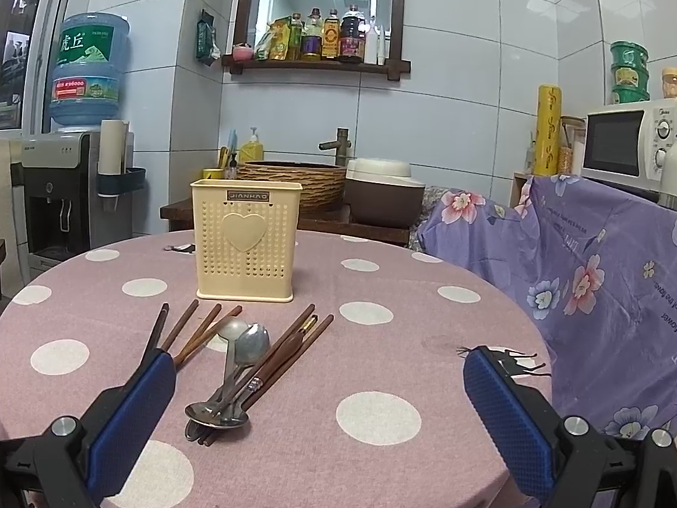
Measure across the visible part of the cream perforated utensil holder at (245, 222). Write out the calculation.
Actual size ~ 13.0 cm
Opposite edges: (195, 238), (294, 242)
Size in pixels = sqrt((294 - 195)**2 + (242 - 238)**2) = 99 px
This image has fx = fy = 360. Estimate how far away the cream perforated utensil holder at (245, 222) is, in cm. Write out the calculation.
Distance = focal length * actual size / size in pixels = 360 * 13.0 / 99 = 47.3 cm
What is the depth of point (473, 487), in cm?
19.3
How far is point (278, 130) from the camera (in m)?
1.444
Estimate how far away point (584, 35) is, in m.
0.932
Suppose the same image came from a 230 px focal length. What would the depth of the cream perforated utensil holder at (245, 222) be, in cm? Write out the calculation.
Distance = focal length * actual size / size in pixels = 230 * 13.0 / 99 = 30.2 cm
